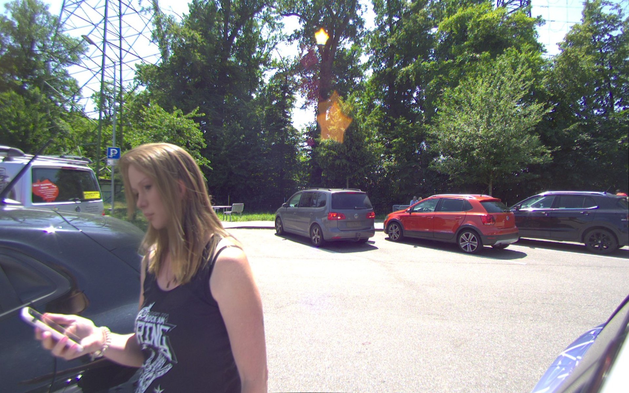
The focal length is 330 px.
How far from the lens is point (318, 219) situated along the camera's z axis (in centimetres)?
916

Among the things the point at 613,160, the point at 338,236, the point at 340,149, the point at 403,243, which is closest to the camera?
the point at 338,236

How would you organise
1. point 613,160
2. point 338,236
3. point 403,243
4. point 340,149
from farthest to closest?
point 613,160
point 340,149
point 403,243
point 338,236

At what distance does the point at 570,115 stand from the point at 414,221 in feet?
63.9

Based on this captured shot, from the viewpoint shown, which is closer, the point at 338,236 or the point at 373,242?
the point at 338,236

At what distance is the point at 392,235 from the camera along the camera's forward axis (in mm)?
10451

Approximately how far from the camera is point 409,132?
2562cm

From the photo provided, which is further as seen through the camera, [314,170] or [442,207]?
[314,170]

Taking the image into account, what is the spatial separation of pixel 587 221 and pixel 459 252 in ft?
11.9

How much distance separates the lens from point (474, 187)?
22.7 meters

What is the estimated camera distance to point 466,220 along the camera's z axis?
8388 millimetres

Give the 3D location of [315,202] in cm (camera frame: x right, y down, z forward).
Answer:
(16, 28, 944)

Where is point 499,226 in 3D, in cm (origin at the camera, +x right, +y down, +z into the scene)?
(466, 80, 803)

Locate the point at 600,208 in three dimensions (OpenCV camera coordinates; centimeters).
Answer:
(754, 40, 844)

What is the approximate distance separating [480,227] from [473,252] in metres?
0.69

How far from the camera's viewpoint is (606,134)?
1943cm

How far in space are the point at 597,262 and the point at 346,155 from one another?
40.1 feet

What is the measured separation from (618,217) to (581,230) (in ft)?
2.70

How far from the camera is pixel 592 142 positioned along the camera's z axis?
19.3 m

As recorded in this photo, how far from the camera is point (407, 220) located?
392 inches

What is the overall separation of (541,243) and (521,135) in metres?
9.97

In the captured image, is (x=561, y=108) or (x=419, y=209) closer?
(x=419, y=209)

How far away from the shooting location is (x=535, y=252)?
8.21m
